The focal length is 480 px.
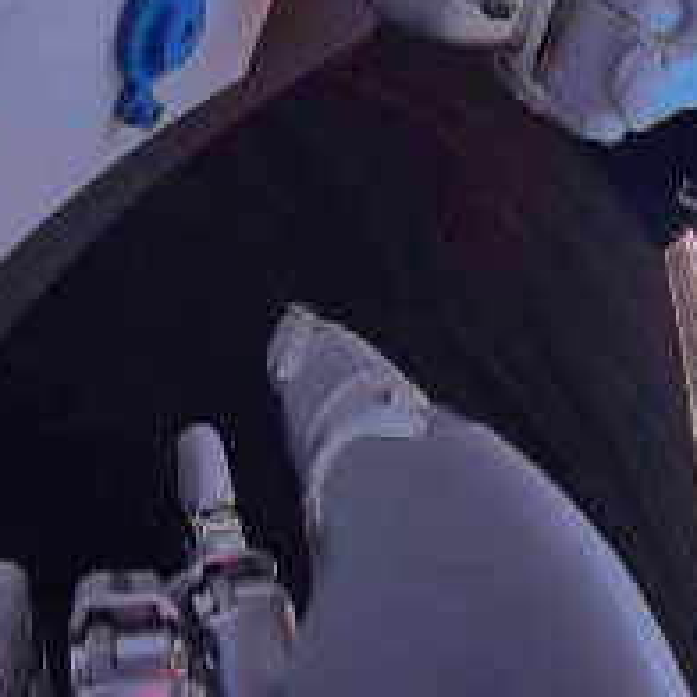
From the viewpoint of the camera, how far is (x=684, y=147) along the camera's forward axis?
236.2 centimetres

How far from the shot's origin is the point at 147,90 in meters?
0.250

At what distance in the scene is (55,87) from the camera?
0.193 m

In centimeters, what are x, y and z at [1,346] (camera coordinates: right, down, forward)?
(-21.5, -1.4, 25.8)

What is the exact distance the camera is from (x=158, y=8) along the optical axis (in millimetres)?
216

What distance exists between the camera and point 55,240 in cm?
29.0

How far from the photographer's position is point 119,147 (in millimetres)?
279

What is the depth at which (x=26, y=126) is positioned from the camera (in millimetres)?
187

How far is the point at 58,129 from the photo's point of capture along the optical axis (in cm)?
21.2

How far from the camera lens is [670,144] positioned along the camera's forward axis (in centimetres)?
238.9

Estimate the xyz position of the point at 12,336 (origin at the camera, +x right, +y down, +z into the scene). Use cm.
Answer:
(-21.2, -1.9, 26.6)
